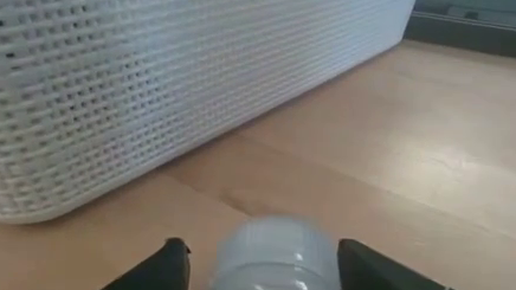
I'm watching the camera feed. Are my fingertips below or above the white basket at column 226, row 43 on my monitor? below
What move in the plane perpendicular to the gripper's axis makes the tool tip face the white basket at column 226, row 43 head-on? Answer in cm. 1.4 centimetres to the left, then 5.6 centimetres up
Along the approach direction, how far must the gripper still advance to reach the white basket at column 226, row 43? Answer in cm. 6.2 centimetres
